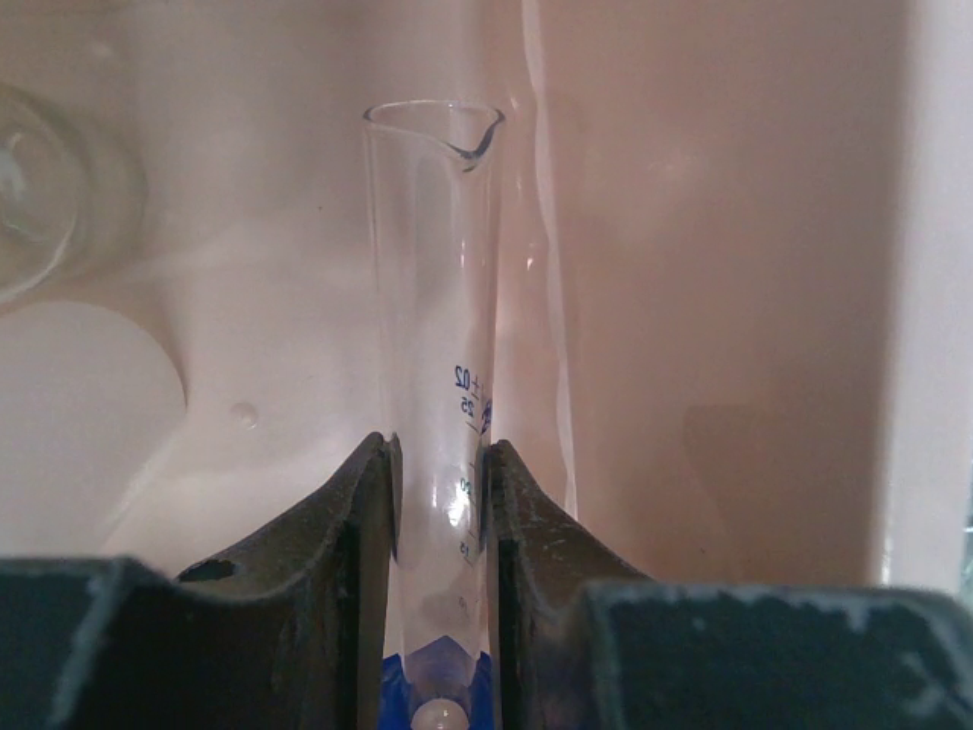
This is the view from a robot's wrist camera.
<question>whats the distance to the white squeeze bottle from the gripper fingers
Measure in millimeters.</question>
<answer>137</answer>
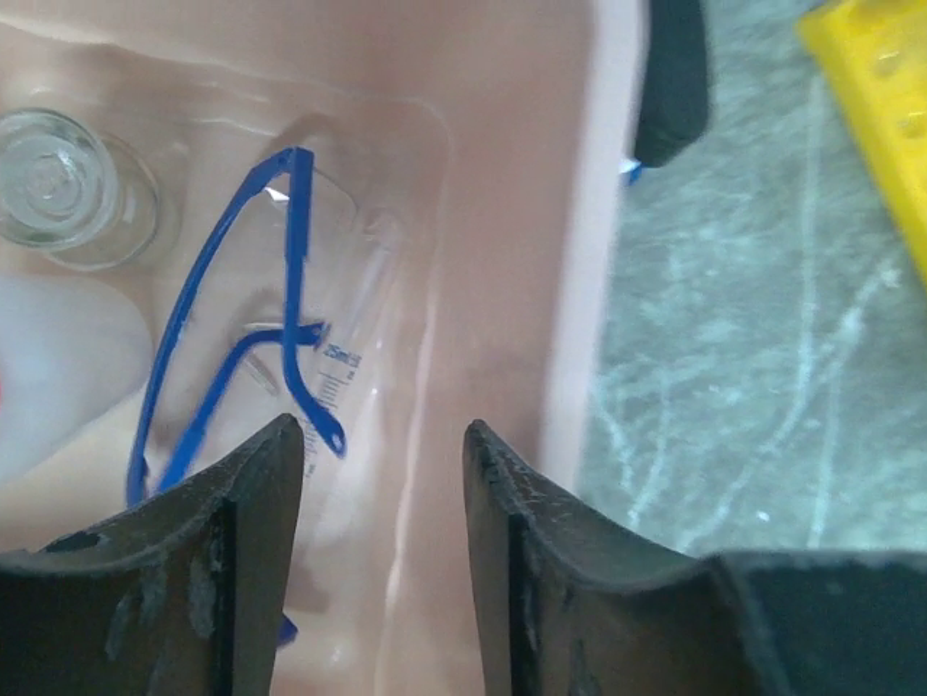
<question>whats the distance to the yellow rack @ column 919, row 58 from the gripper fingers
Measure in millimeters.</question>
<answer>332</answer>
